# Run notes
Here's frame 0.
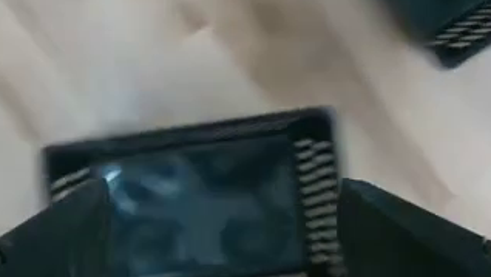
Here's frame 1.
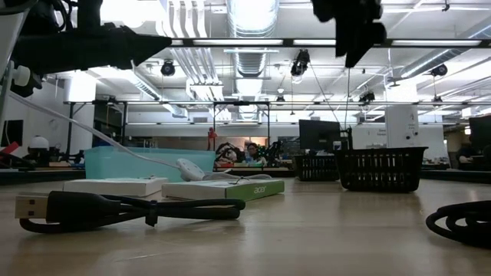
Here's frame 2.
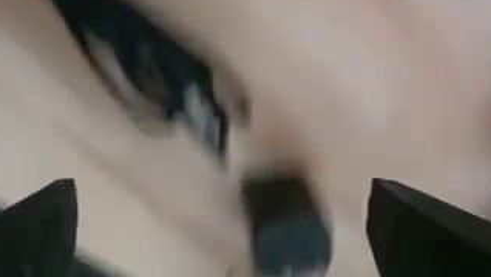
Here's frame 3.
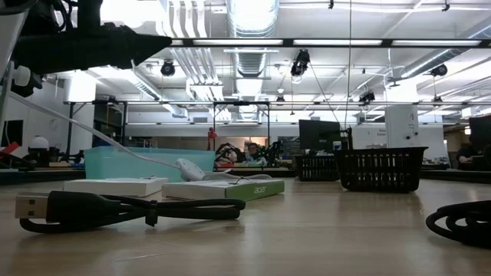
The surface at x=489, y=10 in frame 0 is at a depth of 30.2 cm.
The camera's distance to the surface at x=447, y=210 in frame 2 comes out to 9.3 cm.
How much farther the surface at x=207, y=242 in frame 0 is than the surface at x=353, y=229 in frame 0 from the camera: 21.0 cm.
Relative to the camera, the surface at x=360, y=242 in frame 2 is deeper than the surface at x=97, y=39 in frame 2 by 6.9 cm.
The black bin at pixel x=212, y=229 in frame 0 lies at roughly 31.1 cm from the camera.
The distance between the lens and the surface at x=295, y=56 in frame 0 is 31.2 cm.
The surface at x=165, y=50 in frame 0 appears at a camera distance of 30.5 cm.
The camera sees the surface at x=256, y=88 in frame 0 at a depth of 31.1 cm.
